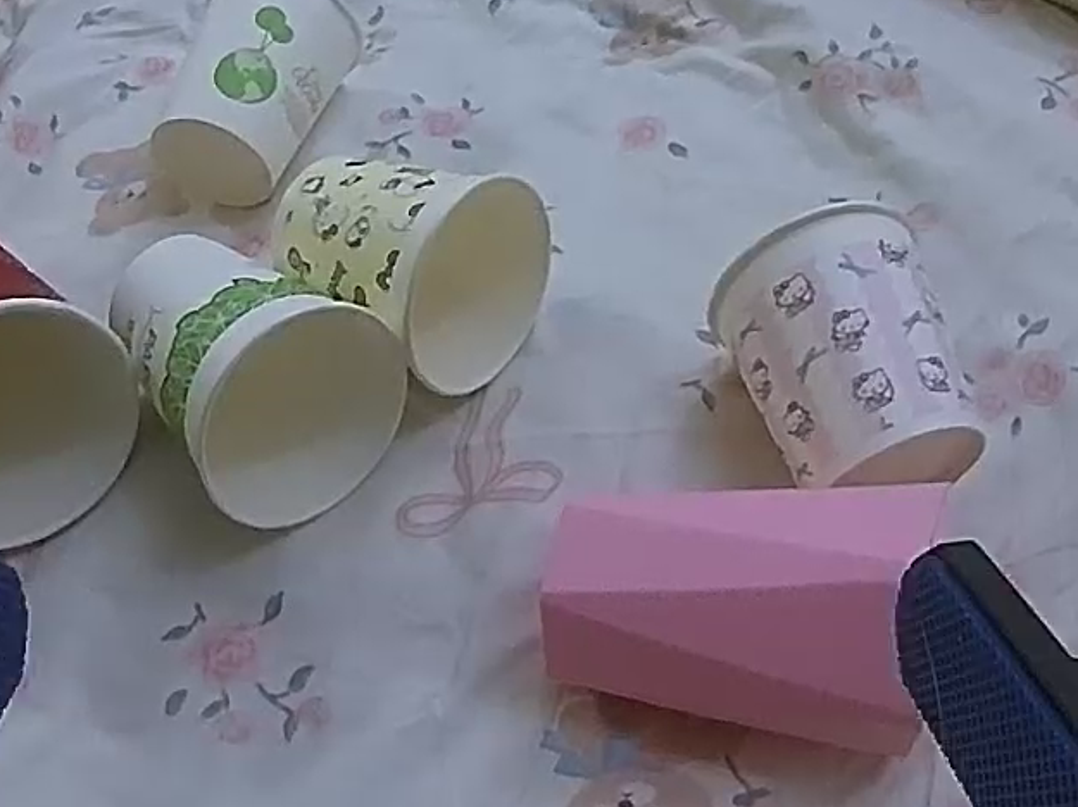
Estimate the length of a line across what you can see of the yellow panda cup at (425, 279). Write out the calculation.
True size ≈ 8.9 cm
Edge pixels: (275, 260), (543, 295)
Apparent size = √((543 - 275)² + (295 - 260)²) = 270 px
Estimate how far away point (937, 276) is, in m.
0.339
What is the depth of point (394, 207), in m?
0.321
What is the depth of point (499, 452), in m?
0.326
